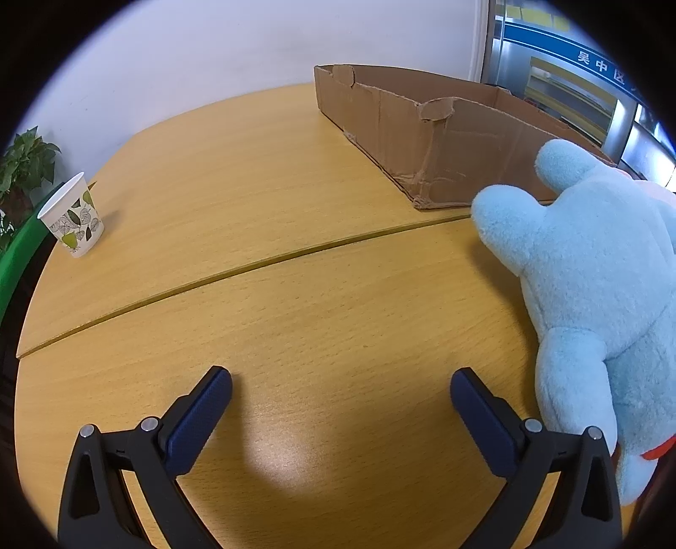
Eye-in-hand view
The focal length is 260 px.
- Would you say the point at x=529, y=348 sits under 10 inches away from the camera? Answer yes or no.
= yes
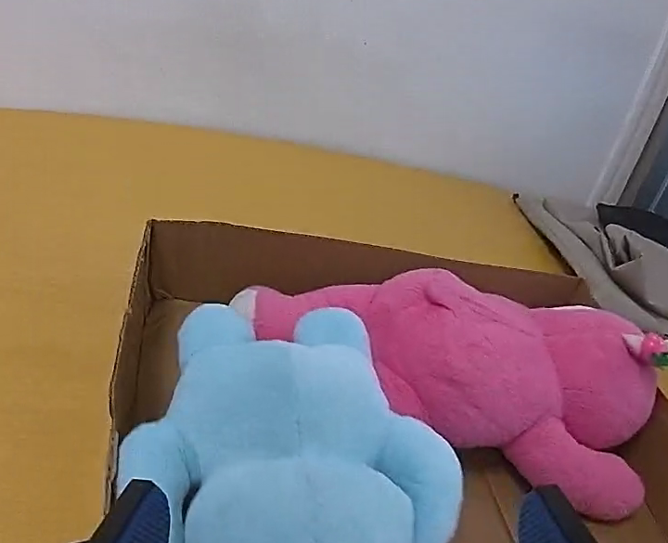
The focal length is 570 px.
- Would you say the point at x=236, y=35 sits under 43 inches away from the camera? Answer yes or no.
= yes
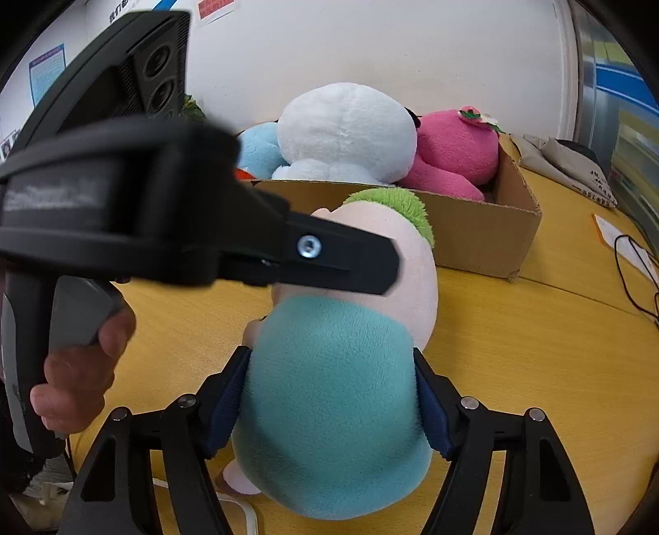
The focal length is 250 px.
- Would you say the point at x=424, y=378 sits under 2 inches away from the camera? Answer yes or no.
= no
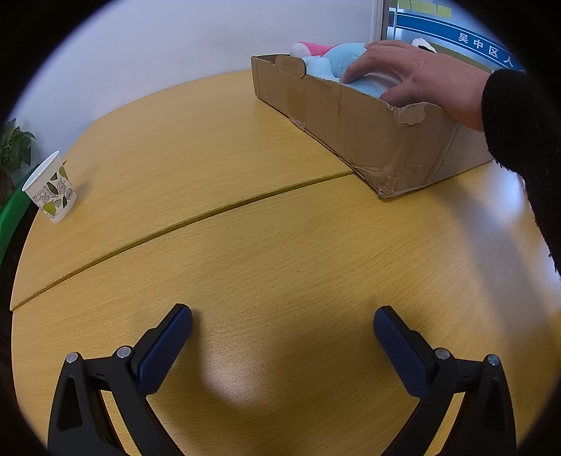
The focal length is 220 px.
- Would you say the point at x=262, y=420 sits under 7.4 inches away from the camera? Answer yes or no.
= yes
